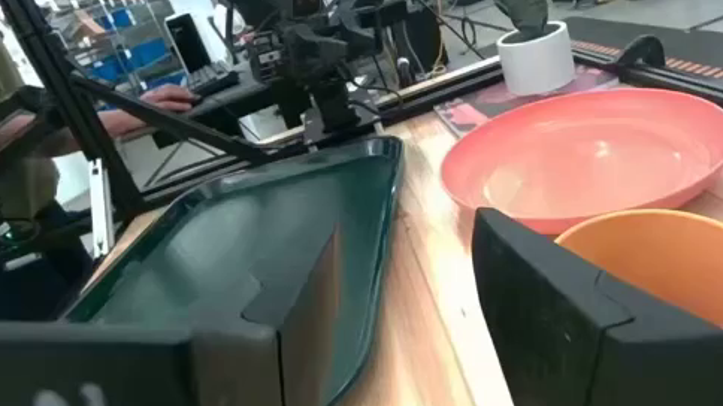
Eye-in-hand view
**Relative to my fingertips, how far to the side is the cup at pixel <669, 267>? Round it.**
Approximately 13 centimeters to the right.

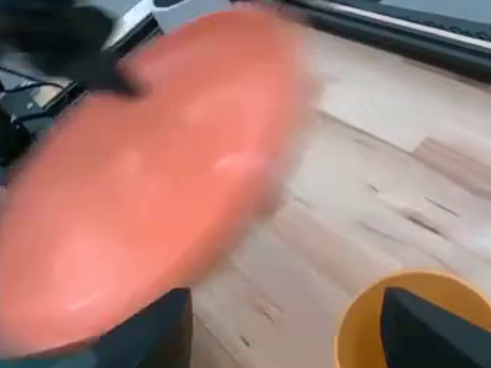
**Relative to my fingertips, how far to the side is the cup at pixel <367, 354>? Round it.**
Approximately 6 centimeters to the right.

